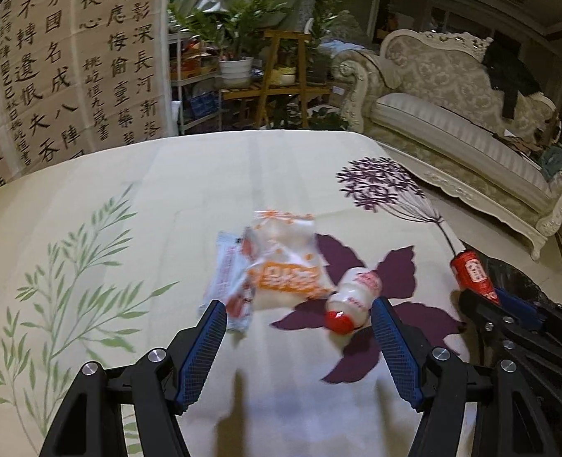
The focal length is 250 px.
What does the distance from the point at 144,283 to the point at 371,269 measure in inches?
6.63

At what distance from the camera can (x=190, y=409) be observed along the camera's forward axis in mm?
105

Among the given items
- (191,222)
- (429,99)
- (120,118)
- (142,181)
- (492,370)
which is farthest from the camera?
(429,99)

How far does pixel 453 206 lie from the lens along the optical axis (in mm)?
1325

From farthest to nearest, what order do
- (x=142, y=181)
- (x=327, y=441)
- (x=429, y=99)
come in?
(x=429, y=99), (x=142, y=181), (x=327, y=441)

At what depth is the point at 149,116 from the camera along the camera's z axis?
0.810 metres

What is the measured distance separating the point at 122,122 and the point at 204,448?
97.1 cm

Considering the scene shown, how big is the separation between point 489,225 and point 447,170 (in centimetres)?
48.6

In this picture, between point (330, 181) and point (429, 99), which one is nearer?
point (330, 181)

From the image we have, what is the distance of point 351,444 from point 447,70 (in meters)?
2.174

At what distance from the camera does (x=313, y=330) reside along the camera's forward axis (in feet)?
0.475

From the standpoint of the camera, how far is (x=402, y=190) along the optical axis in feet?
0.843

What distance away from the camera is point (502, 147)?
986 millimetres

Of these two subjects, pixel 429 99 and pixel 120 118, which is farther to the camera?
pixel 429 99

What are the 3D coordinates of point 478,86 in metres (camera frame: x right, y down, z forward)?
(1.432, -1.090, 1.229)

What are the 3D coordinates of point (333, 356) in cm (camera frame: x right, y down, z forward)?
(3.0, 7.5, 13.2)

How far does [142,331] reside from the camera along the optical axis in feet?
0.442

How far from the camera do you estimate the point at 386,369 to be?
4.93 inches

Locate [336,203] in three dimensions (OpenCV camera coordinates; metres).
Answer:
(0.052, -0.024, 0.233)

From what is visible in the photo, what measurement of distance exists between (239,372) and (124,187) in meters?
0.229

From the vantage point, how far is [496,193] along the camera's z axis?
3.567ft

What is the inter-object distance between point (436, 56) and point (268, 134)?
1.971 metres

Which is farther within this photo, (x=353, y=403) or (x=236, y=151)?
(x=236, y=151)
